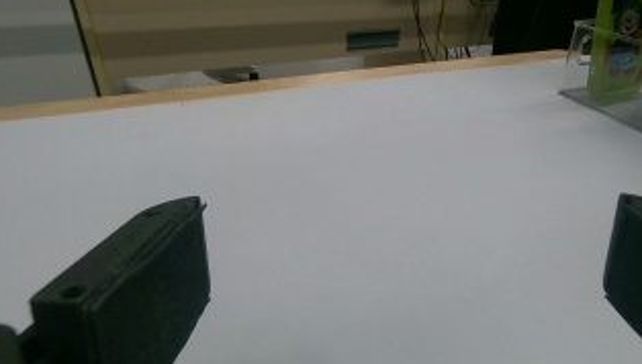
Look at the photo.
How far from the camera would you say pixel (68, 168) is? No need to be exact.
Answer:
32 centimeters
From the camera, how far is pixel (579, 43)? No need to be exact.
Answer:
42 centimeters
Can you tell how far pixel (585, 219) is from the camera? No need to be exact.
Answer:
26 centimeters
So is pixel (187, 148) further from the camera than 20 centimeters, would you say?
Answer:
yes
